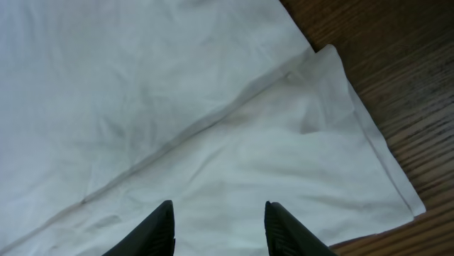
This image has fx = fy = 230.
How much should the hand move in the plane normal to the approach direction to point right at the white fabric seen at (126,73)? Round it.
The gripper should go 7 cm to the left and 4 cm up.
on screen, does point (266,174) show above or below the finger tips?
Point (266,174) appears above the finger tips in the photo.
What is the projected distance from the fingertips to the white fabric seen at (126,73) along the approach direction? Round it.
It's 10 cm.
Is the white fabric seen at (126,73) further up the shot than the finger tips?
Yes.
